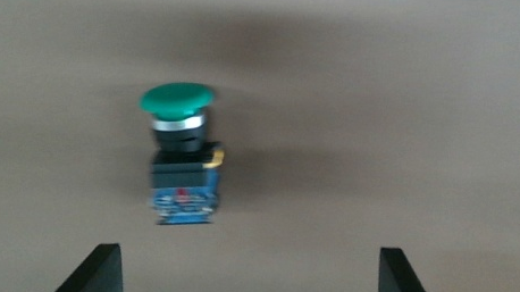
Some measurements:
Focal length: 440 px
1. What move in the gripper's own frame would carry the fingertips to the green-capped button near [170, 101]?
4.9 centimeters left, 4.9 centimeters up, 7.8 centimeters forward
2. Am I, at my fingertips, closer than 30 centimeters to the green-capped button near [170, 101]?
yes
